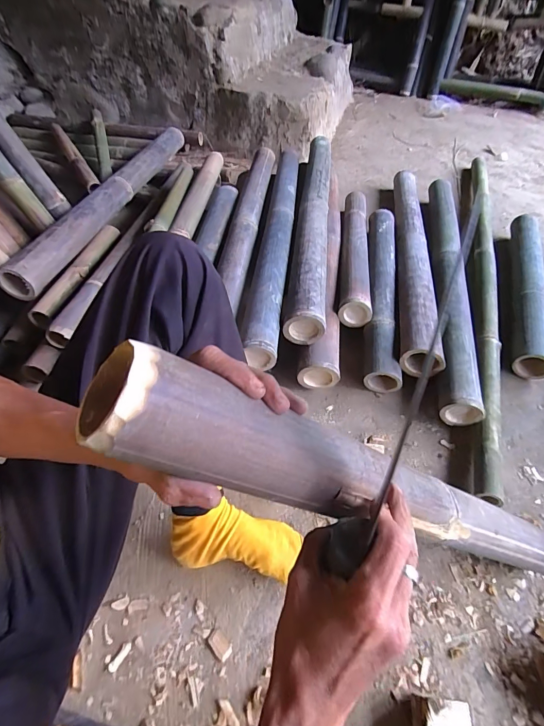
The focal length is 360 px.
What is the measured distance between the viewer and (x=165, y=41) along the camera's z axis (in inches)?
50.19

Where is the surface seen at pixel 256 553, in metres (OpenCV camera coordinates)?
(-0.019, 0.258, 0.530)

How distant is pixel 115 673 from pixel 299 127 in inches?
59.07

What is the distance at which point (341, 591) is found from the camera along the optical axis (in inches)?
8.94

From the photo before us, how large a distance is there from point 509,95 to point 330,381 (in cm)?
174.6

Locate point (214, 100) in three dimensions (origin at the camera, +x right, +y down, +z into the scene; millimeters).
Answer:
(-221, -1022, 1325)

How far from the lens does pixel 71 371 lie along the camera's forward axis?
477mm

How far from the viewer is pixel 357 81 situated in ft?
5.287

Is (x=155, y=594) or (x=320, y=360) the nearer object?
(x=155, y=594)

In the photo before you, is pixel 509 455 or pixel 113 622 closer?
pixel 113 622

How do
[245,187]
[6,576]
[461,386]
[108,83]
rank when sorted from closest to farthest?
[6,576]
[461,386]
[245,187]
[108,83]

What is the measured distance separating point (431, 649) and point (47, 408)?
0.561 metres

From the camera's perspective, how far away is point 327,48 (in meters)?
1.346

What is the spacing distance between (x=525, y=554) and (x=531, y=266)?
0.683 m

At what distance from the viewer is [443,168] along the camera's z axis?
1.306 m

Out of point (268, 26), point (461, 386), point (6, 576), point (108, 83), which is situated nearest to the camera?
point (6, 576)

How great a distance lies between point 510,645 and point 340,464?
47.9 cm

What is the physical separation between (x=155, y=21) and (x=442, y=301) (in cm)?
143.9

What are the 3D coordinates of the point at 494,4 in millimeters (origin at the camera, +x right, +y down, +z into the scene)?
(924, -1486, 1326)

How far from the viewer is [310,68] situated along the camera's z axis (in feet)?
4.278

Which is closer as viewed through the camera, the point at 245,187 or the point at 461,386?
the point at 461,386

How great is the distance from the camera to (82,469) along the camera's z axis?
391 millimetres

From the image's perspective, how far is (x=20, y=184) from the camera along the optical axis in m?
0.861
